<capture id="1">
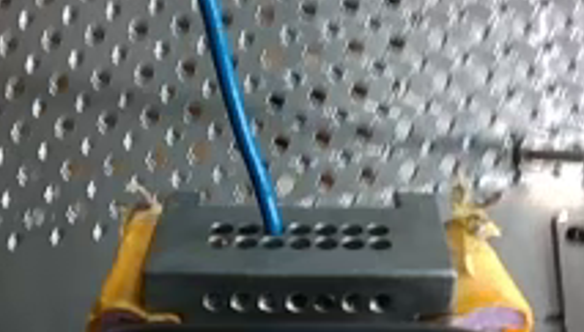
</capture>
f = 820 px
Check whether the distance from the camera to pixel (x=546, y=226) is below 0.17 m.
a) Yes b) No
b)
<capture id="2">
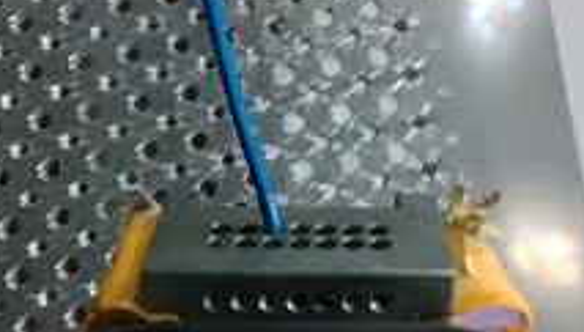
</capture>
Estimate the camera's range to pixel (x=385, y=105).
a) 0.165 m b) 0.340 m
b)
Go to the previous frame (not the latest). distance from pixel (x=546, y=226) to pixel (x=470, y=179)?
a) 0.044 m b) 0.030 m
a)
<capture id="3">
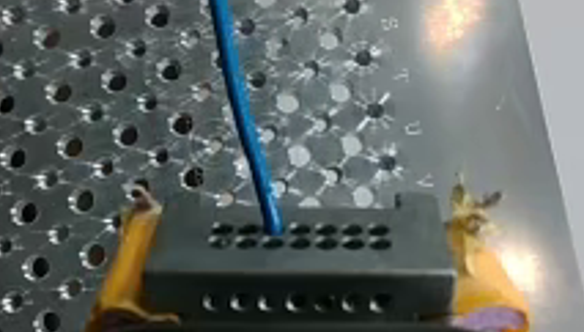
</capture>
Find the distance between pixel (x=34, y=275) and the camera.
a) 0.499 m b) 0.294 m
b)
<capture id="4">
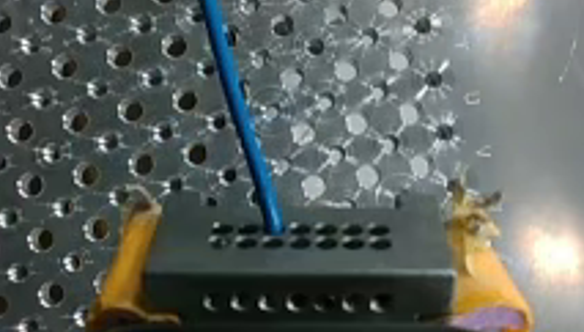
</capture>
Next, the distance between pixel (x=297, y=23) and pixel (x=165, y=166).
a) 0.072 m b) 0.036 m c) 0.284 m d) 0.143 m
a)
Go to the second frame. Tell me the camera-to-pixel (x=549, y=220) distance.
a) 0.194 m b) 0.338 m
b)
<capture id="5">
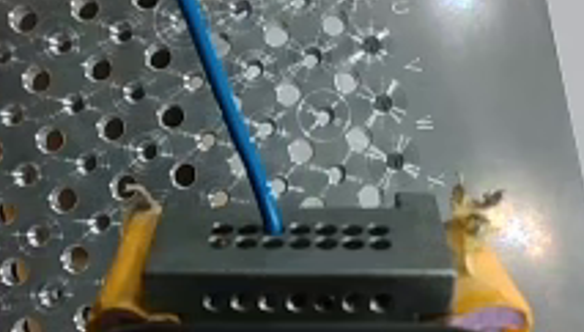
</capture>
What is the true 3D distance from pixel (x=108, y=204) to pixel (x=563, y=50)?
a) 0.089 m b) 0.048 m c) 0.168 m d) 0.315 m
c)
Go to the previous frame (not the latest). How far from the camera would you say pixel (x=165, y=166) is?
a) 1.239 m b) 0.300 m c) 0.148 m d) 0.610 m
b)
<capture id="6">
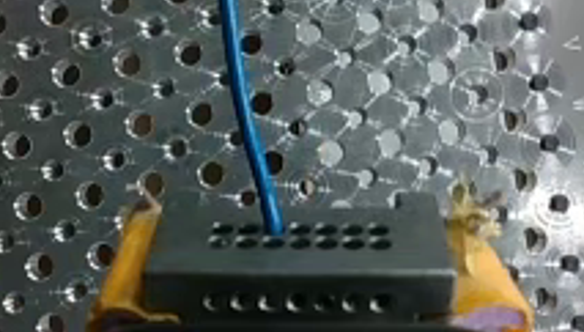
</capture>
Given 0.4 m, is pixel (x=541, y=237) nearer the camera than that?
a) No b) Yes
b)
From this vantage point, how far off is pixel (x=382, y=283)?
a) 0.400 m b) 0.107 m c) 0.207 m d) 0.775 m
b)
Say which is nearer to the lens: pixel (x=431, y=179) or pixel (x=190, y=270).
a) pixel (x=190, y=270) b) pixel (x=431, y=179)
a)
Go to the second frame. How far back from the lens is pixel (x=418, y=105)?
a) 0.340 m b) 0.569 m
a)
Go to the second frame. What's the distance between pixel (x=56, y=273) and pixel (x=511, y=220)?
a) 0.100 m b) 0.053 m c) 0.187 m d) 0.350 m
c)
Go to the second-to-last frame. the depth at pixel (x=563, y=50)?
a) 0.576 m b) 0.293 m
b)
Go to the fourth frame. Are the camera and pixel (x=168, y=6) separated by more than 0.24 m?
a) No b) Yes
b)
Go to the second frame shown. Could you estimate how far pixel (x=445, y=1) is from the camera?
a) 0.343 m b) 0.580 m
a)
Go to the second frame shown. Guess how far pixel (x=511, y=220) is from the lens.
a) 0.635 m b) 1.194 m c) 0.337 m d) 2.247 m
c)
